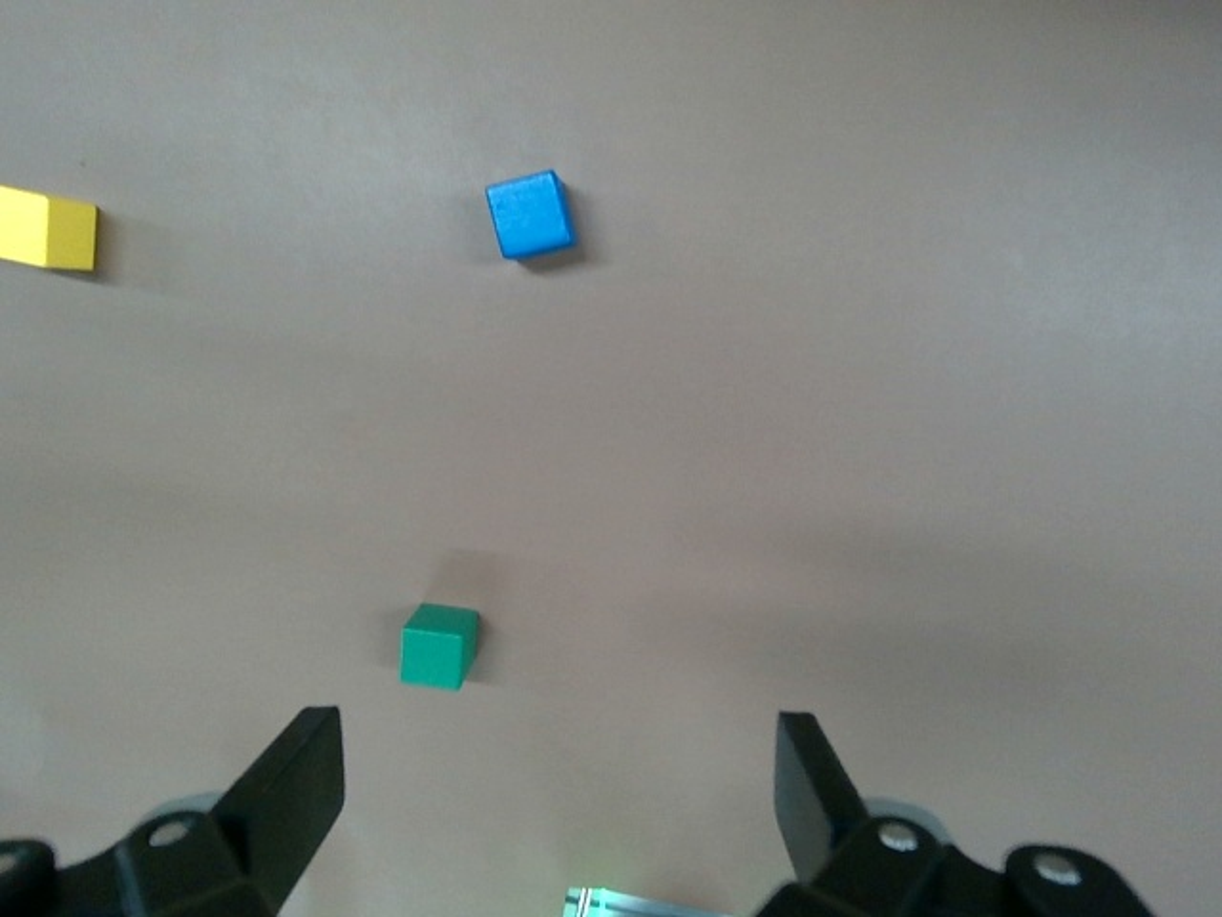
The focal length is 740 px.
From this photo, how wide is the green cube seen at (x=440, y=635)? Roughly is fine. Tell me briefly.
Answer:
That'd be about 5 centimeters.
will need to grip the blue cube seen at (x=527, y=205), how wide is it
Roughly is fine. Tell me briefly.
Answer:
Somewhere near 5 centimeters.
